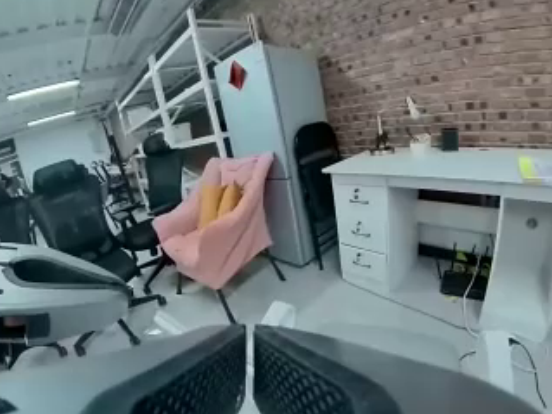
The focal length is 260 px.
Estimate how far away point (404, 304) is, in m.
1.28
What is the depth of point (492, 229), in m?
1.15
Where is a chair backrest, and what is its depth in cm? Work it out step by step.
Position in the image: (314, 142)
Edges: (310, 123), (330, 215)
Span in pixels = √((330 − 310)² + (215 − 123)²) = 94 px
Real span ≈ 63.8 cm
Depth = focal length × real span ÷ span in pixels = 260 × 63.8 ÷ 94 = 176.5 cm
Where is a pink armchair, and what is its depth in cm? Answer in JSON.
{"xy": [210, 253], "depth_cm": 136.6}
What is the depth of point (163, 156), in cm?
215.6
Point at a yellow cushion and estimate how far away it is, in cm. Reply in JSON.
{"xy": [210, 193], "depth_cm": 178.3}
